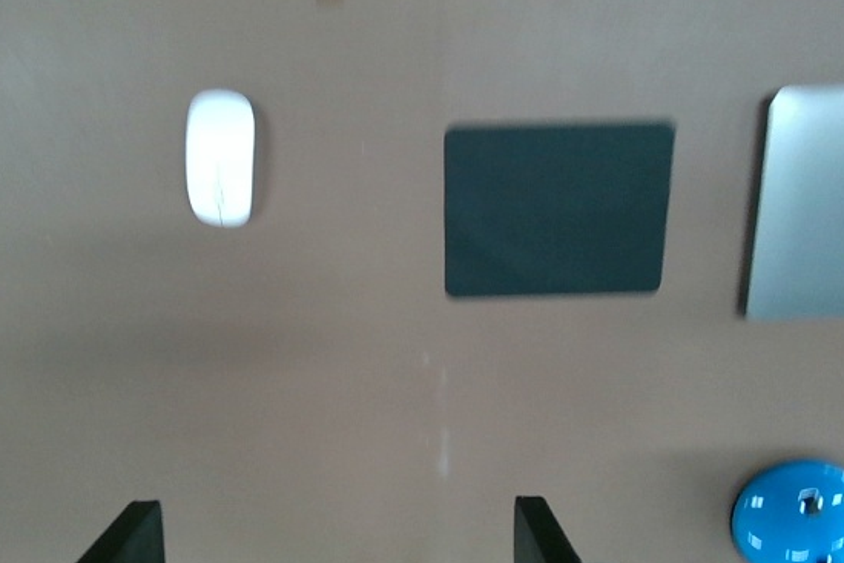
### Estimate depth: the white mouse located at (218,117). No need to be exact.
Approx. 20 inches

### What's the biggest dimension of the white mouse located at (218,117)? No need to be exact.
Approx. 5 inches

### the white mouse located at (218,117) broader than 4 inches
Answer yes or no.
No

